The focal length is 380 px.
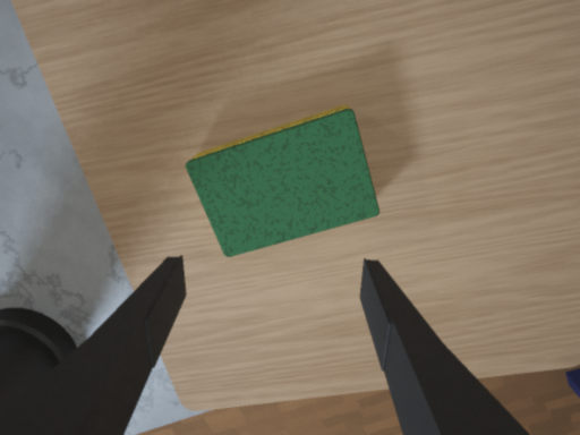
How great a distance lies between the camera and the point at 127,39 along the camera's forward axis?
9.47 inches

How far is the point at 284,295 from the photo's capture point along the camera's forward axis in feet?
1.014

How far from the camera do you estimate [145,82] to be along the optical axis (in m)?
0.250

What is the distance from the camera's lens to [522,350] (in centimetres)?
32.0

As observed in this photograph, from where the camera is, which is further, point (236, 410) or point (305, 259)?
point (236, 410)

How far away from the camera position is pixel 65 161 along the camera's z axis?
0.898ft

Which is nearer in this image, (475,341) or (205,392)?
(475,341)

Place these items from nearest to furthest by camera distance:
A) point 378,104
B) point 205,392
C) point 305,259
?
point 378,104
point 305,259
point 205,392

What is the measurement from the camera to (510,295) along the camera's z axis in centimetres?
30.0

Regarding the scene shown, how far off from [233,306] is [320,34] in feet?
0.705

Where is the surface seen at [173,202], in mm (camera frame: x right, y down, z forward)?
(-87, -11, 282)

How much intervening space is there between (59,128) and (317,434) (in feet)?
5.921

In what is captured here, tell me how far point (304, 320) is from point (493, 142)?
19.6cm

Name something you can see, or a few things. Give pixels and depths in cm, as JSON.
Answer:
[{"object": "sponge", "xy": [286, 182], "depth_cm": 24.4}]

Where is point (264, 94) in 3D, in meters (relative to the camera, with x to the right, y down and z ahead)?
(-0.017, -0.081, 0.250)

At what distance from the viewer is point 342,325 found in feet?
1.044

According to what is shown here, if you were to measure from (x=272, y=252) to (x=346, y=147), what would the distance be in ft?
0.343

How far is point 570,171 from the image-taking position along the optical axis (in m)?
0.261
